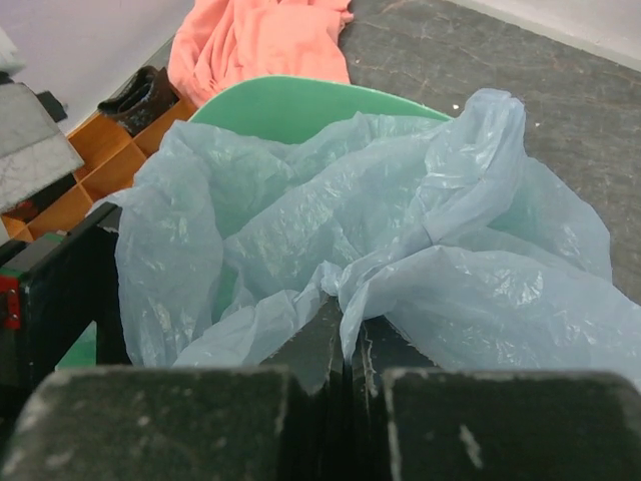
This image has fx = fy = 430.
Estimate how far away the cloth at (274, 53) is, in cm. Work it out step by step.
True size: about 25.1 cm
Edges: (171, 53), (341, 53)
Apparent size = 341 - 171 = 170 px
Depth = focal length * true size / apparent size = 430 * 25.1 / 170 = 63.5 cm
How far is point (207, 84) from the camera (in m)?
0.583
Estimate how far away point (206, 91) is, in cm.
58.1
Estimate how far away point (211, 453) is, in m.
0.030
